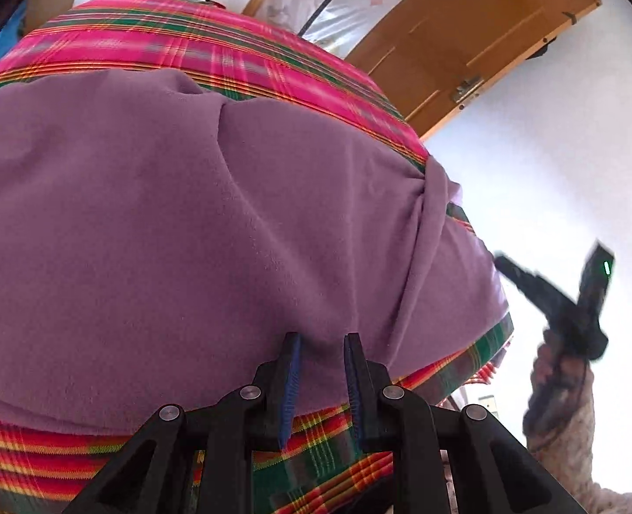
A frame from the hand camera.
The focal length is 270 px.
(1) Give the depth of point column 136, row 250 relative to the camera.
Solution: In camera coordinates, point column 136, row 250 has a depth of 9.9 centimetres.
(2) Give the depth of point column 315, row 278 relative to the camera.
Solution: In camera coordinates, point column 315, row 278 has a depth of 14.1 centimetres.
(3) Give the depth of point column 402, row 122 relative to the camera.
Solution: In camera coordinates, point column 402, row 122 has a depth of 52.2 centimetres.
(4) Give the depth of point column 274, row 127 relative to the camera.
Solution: In camera coordinates, point column 274, row 127 has a depth of 16.0 centimetres.
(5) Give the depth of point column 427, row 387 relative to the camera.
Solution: In camera coordinates, point column 427, row 387 has a depth of 17.3 centimetres.
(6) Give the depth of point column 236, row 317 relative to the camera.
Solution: In camera coordinates, point column 236, row 317 has a depth of 11.4 centimetres.
